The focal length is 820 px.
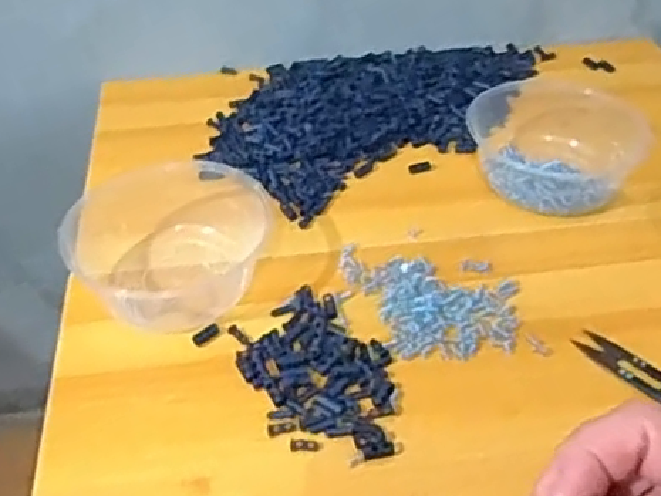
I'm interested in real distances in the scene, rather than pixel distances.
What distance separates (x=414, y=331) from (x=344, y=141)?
21.2 centimetres

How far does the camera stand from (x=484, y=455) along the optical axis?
0.479m

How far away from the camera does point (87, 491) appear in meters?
0.456

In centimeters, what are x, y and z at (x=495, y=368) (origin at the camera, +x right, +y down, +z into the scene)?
(10.2, 7.3, 52.6)

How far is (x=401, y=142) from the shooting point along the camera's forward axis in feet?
2.319

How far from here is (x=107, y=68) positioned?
0.802 meters

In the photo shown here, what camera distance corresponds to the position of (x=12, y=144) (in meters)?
0.828

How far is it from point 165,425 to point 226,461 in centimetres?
4.4

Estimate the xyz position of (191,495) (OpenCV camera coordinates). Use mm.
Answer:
(-76, 132, 461)

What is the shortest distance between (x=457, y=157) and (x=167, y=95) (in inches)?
11.28

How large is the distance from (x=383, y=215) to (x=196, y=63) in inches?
11.48

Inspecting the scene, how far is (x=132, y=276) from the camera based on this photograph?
0.585 metres

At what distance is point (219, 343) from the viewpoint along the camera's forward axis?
1.782 ft

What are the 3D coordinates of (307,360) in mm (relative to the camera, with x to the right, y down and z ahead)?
(-15, 69, 528)

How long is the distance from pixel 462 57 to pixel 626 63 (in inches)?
6.11

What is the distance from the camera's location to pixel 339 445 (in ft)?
1.592

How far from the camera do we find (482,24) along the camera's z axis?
2.655ft

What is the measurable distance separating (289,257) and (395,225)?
0.088m
